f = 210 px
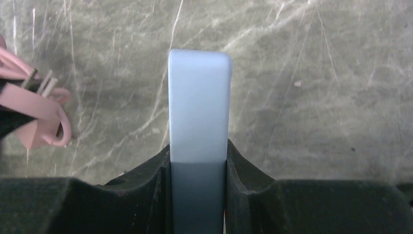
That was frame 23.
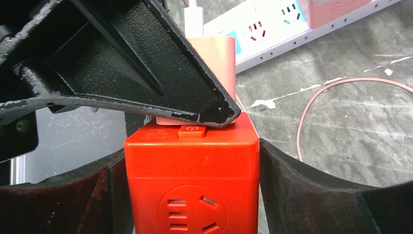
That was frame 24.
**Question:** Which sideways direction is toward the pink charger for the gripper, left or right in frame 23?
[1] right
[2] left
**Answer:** 2

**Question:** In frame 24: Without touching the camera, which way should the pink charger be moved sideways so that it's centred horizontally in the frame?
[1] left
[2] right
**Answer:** 1

